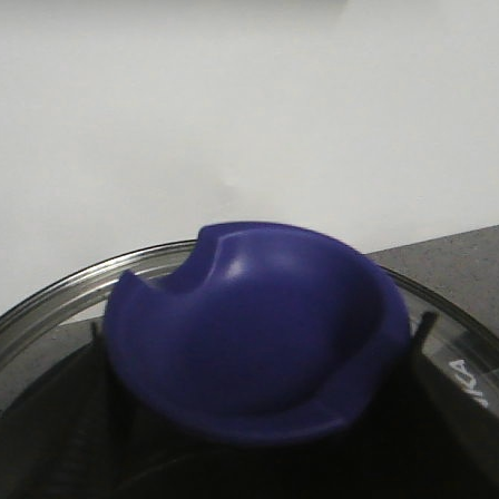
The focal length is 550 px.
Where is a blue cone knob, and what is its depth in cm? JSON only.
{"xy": [272, 336], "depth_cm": 11.9}
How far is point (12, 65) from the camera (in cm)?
33.5
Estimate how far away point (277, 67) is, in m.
0.419
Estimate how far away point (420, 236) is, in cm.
58.3
